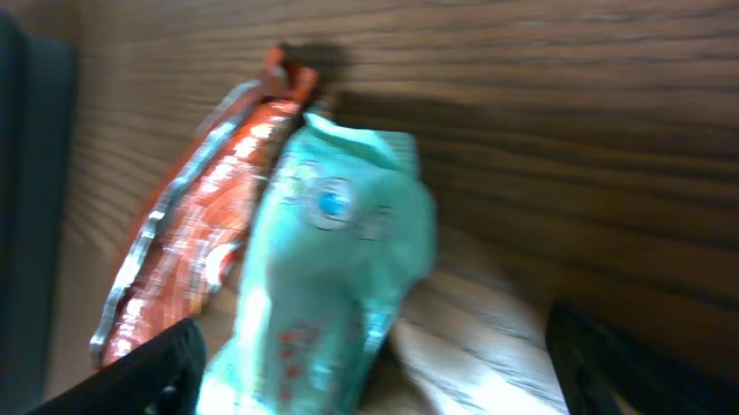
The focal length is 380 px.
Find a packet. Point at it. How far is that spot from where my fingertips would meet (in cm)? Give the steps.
Where the fingertips would meet: at (365, 343), depth: about 9.5 cm
Packet: at (193, 225), depth: about 14.0 cm
Forward = object depth - fingertip depth = 14.0 - 9.5 = 4.5 cm
Right of the fingertips: about -6.5 cm
Down from the fingertips: about -2.8 cm
Distance = sqrt(forward^2 + right^2 + down^2) = sqrt(4.5^2 + (-6.5)^2 + (-2.8)^2) = 8.4 cm
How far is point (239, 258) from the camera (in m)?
0.167
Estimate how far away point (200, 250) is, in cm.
14.7
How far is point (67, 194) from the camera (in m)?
0.285
